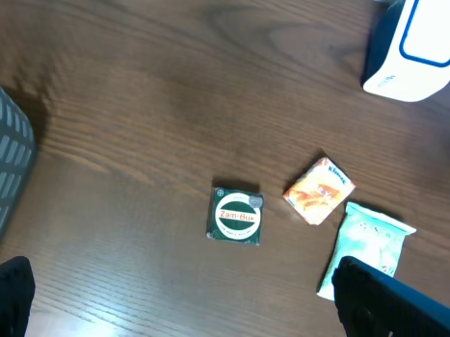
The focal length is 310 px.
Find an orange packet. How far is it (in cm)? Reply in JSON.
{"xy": [323, 188], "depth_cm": 39.3}
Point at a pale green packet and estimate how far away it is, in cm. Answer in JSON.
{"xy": [372, 232], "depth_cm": 39.0}
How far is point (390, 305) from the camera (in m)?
0.068
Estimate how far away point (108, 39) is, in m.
0.436
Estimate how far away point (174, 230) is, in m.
0.403
